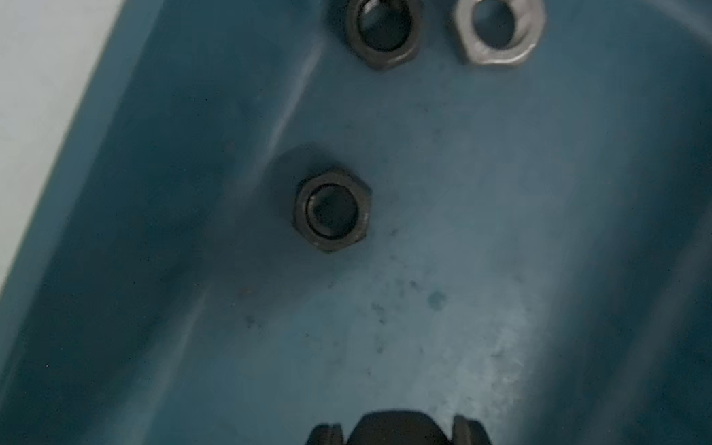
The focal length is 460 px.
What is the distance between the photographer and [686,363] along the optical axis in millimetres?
135

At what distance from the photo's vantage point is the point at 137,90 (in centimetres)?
6.8

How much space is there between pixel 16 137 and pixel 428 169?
11.6 cm

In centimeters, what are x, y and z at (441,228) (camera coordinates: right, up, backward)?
(2.6, -0.1, -13.5)

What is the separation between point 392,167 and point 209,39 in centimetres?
6.5

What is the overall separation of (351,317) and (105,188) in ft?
0.27

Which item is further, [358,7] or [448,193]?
[448,193]

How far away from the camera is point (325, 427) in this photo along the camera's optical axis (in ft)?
0.31

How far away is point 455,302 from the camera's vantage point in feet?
0.46

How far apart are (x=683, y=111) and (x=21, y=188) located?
192 millimetres

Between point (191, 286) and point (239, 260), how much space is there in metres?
0.01

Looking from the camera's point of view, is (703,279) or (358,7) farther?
(703,279)

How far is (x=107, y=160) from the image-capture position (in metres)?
0.07

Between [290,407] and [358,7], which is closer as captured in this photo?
[358,7]

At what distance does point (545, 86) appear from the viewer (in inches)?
4.94

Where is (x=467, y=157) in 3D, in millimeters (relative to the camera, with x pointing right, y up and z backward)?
(33, 18, -130)

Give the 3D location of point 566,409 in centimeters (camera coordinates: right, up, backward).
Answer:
(6.8, -5.5, -14.7)

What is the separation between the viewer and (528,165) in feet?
0.43

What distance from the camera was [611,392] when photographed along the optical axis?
0.14 m

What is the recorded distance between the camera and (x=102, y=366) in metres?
0.11

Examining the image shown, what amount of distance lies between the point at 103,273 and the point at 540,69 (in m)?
0.12
